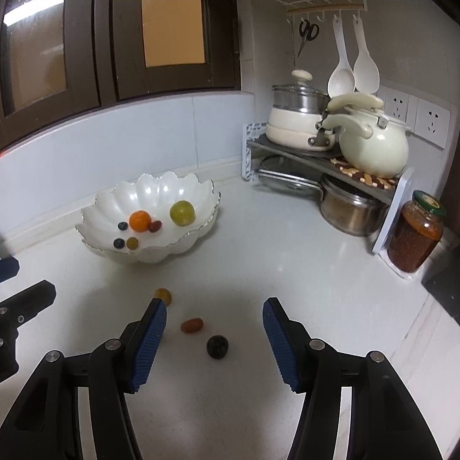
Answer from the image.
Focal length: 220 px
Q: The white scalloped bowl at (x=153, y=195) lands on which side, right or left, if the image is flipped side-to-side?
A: right
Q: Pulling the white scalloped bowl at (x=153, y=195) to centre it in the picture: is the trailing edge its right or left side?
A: left
